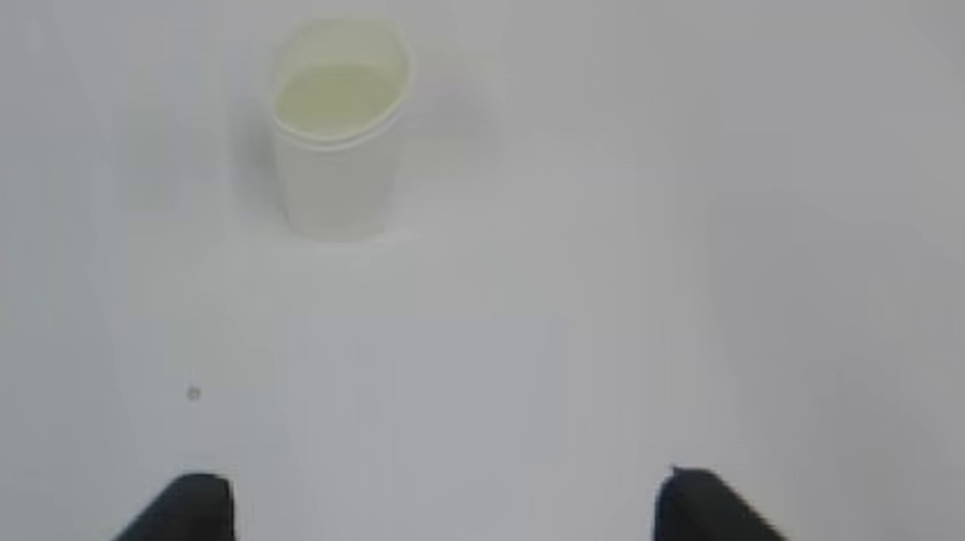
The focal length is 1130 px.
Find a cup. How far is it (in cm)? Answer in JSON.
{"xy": [343, 70], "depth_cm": 52.8}
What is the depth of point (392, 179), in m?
0.516
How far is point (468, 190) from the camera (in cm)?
56.2
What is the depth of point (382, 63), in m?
0.518
